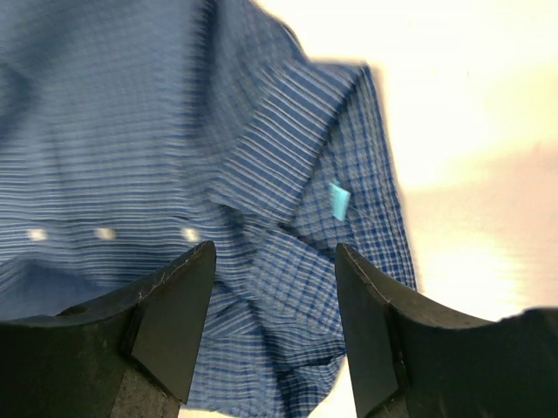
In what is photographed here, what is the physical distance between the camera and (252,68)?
8.96 inches

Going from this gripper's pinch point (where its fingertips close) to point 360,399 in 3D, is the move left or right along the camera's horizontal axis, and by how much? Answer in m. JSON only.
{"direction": "right", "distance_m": 0.027}

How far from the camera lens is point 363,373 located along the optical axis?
0.094m

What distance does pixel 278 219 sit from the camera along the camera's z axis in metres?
0.240

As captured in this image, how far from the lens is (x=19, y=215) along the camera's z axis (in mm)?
337

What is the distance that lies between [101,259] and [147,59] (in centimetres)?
18.0

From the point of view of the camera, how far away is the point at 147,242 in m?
0.289

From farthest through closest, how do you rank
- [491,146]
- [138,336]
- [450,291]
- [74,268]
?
1. [74,268]
2. [450,291]
3. [491,146]
4. [138,336]

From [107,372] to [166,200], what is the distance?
0.736 ft

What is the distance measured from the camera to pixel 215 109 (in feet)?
0.782

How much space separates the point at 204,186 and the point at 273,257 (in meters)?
0.070

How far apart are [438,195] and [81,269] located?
0.317 m

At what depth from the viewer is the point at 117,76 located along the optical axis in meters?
0.267

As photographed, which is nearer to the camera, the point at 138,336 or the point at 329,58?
the point at 138,336

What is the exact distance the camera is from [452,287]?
0.756 feet

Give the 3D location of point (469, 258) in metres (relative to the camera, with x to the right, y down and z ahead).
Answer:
(0.120, 0.034, 0.223)

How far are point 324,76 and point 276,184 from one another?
7.6 centimetres

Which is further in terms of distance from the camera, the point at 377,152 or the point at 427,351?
the point at 377,152

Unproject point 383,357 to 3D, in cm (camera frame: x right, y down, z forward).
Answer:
(2.1, 3.3, 7.5)

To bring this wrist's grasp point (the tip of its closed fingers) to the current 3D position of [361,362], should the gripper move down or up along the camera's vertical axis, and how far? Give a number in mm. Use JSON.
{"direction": "down", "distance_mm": 25}

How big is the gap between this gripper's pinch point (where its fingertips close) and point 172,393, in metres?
0.068

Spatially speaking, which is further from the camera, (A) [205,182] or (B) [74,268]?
(B) [74,268]

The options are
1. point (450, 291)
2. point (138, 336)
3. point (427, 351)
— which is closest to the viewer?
point (427, 351)

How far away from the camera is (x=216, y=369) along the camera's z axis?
274 millimetres

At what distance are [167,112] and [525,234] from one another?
24.5cm

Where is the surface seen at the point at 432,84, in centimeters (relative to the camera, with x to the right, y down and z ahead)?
(8.8, -7.5, 20.7)

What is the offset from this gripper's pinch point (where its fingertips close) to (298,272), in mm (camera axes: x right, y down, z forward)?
(14, 27, 89)
